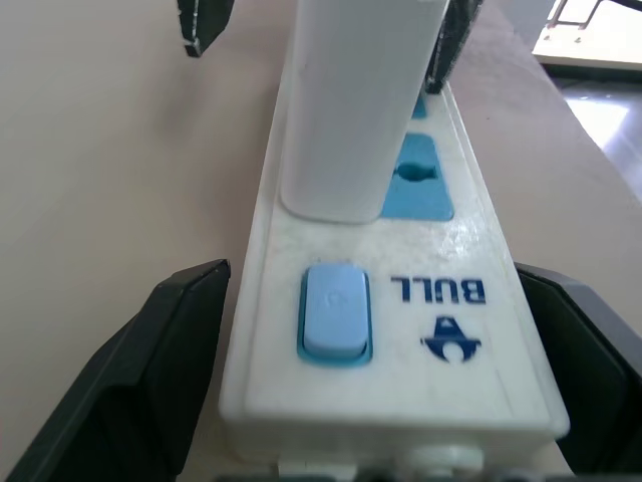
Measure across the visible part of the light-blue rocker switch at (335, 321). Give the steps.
Actual span ≈ 2.0 cm
Endpoints: (335, 264), (335, 366)
Span in the image = 366 − 264 = 102 px
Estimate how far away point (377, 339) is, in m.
0.073
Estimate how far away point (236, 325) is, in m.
0.073
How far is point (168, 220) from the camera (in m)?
0.115
